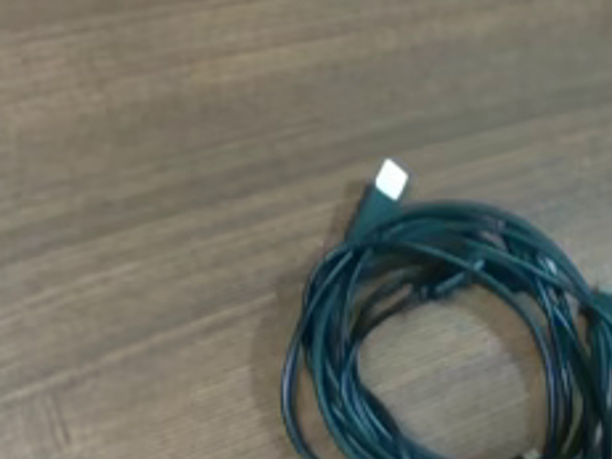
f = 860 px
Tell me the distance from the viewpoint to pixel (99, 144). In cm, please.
33.8 centimeters
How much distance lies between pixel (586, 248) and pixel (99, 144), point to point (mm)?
208 millimeters
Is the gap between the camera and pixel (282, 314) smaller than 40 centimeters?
yes
